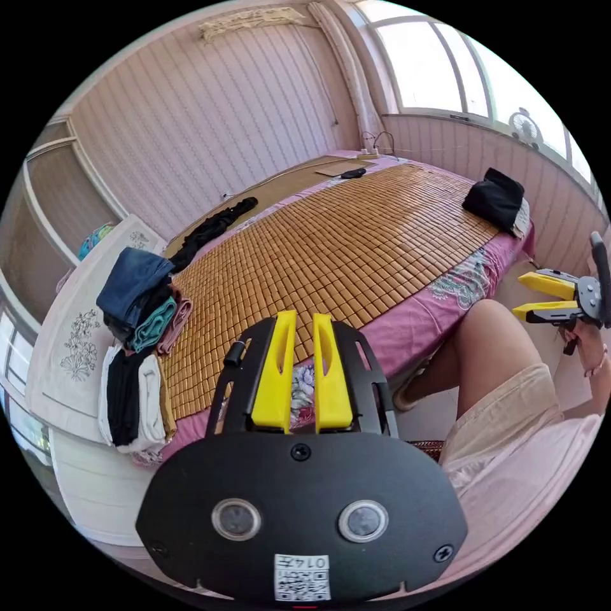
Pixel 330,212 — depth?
Roughly 26.0 inches
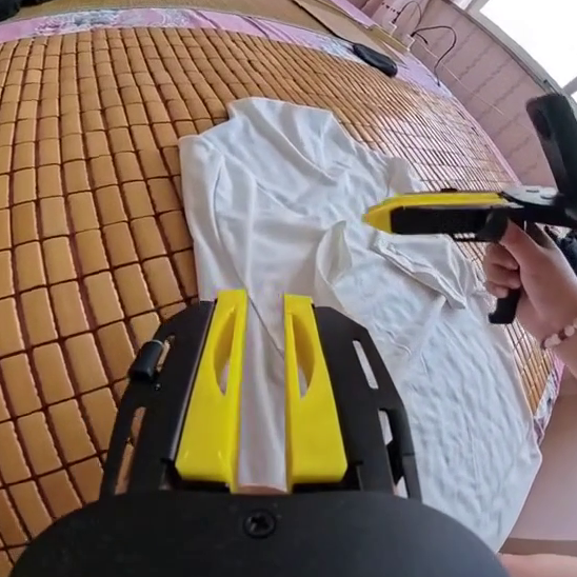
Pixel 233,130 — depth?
Roughly 11.2 inches
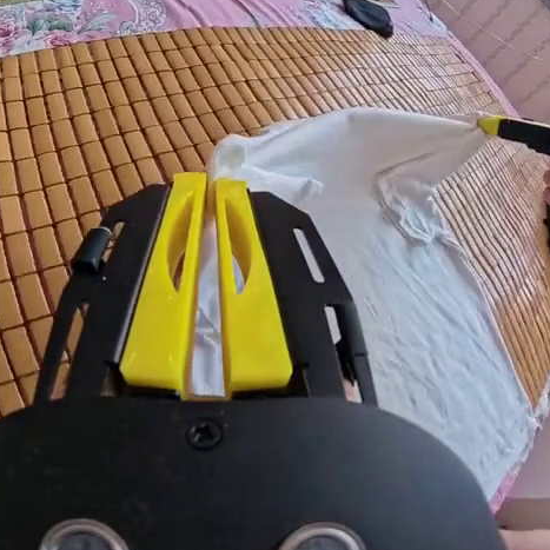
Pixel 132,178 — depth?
Roughly 10.9 inches
